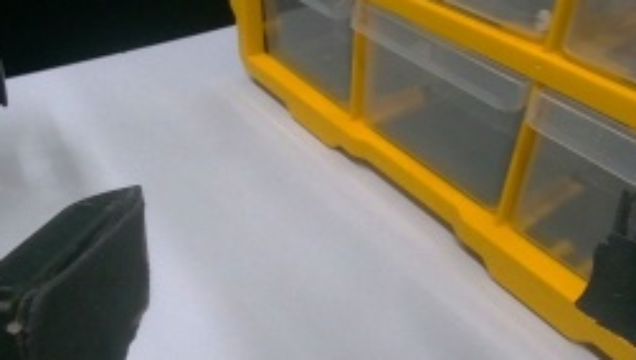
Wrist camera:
Find the depth of the organizer at (x=568, y=46). Measure in cm. Number only. 21.6
Is pixel (x=115, y=138) out past 20 cm from the camera? Answer yes or no. Yes
need distance the organizer at (x=568, y=46) to pixel (x=214, y=348)
Measure in cm. Number only. 19.9
So how far away from us is pixel (x=241, y=24) in this picture, in cm? Number only. 42.7
does pixel (x=160, y=346) exceed 20 cm in distance from the camera
Answer yes or no. Yes
Give me the depth of pixel (x=535, y=100). Measure in cm. Number only. 22.7
